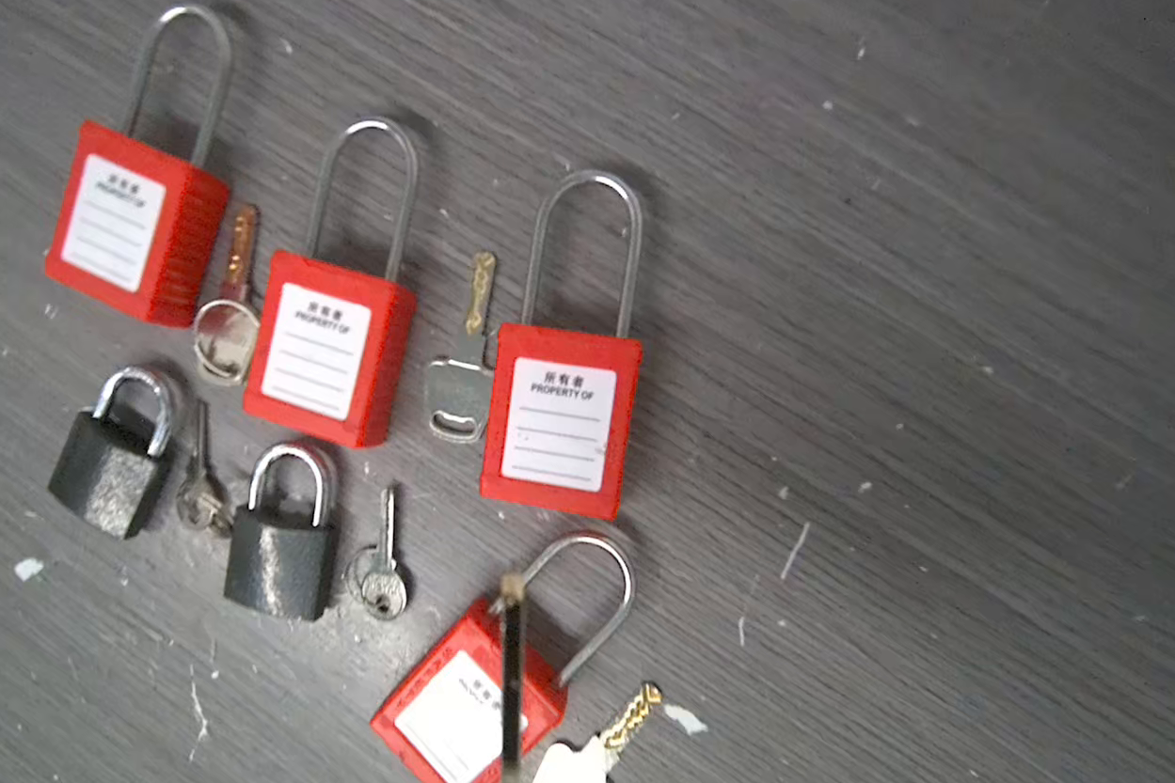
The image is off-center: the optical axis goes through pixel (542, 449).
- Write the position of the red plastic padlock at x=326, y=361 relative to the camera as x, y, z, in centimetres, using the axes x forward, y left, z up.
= (18.0, 5.2, 2.8)
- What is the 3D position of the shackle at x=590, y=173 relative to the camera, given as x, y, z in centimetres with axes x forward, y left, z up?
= (17.4, -2.2, 7.6)
